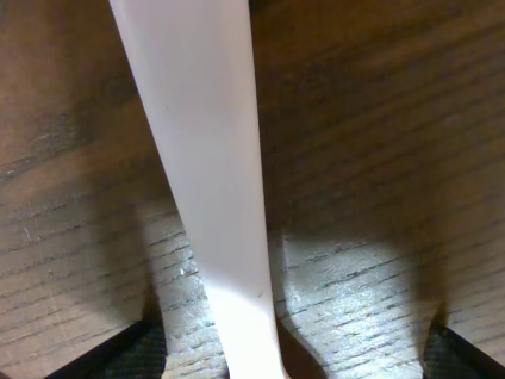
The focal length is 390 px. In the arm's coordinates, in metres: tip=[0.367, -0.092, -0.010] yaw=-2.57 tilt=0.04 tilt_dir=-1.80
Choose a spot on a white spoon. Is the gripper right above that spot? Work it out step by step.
White spoon: at (185, 36)
Where the gripper would land: (291, 354)
Gap right in the image ≈ -0.018 m
Gap up in the image ≈ 0.071 m
Image right, in the arm's axes = (cos(yaw), sin(yaw)) = (cos(-2.57), sin(-2.57)) = (-0.841, -0.541)
Image up, in the arm's axes = (-sin(yaw), cos(yaw)) = (0.541, -0.841)
Move = gap right × image right + gap up × image up = -0.018 × (-0.841, -0.541) + 0.071 × (0.541, -0.841) = (0.054, -0.050) m
New position = tip + move = (0.367, -0.092) + (0.054, -0.050) = (0.421, -0.142) m
Distance to move = √(0.054² + (-0.050)²) = 0.074 m
Lined up (within 0.02 m)? 0.074 ≥ 0.02, so no
